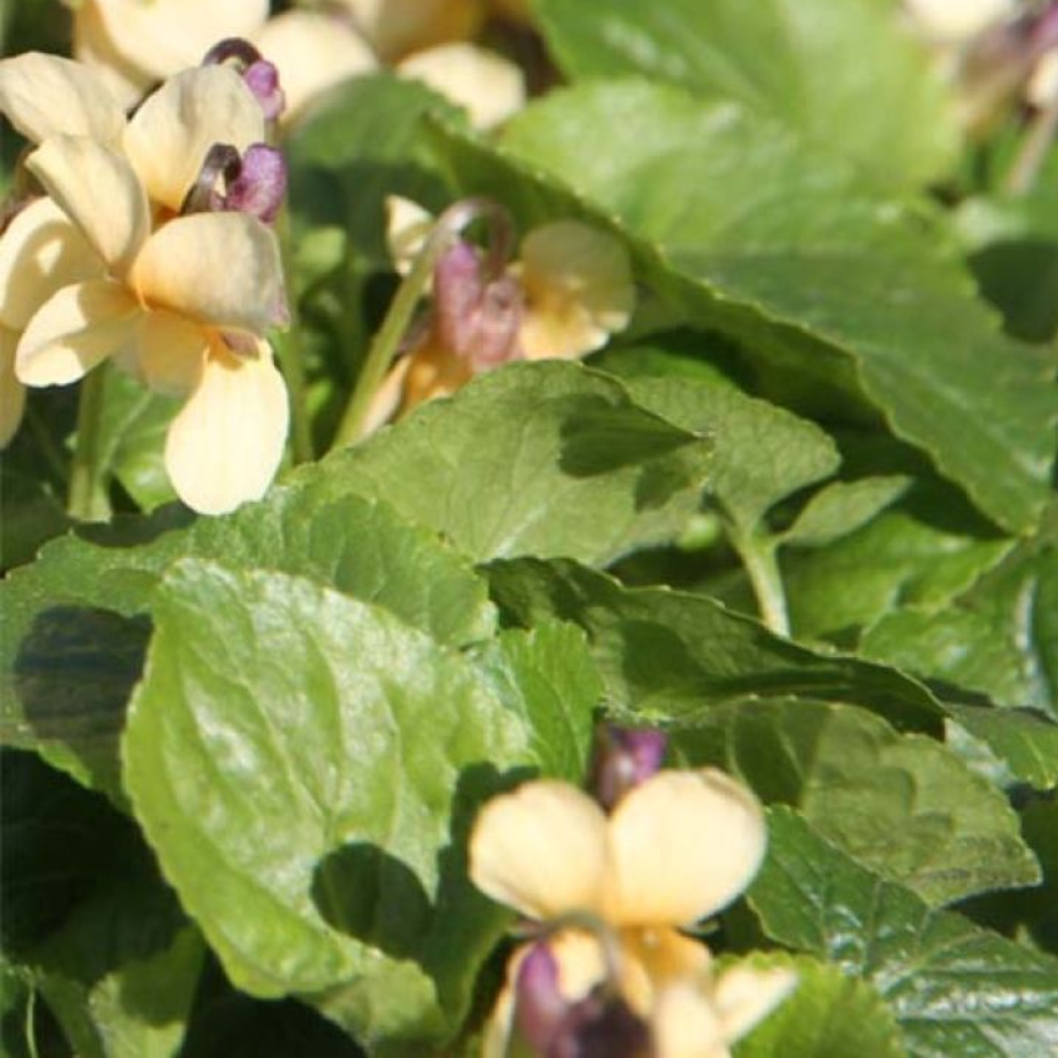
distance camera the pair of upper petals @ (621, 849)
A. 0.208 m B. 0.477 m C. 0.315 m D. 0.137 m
A
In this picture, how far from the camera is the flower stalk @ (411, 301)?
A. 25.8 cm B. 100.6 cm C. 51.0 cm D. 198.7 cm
A
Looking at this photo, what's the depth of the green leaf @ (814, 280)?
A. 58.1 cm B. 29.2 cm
B
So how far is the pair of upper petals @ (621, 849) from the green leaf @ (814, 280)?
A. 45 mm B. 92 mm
B
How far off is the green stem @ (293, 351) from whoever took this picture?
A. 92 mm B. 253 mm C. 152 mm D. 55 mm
B
